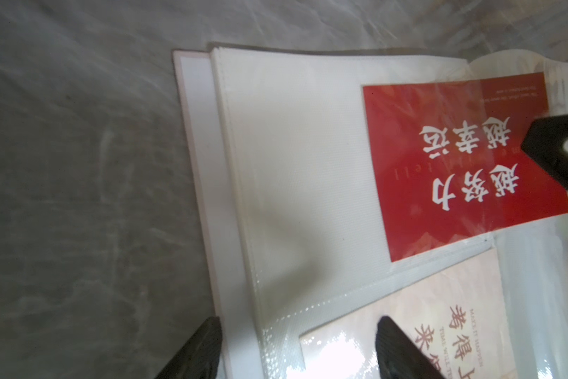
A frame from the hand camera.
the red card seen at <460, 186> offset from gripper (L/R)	4 inches to the right.
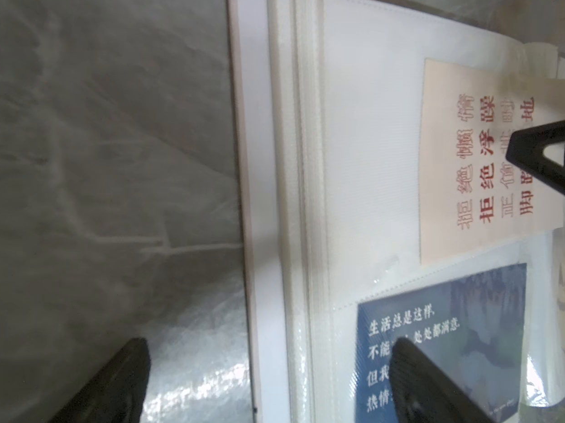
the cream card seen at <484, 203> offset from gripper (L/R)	5 inches to the right.
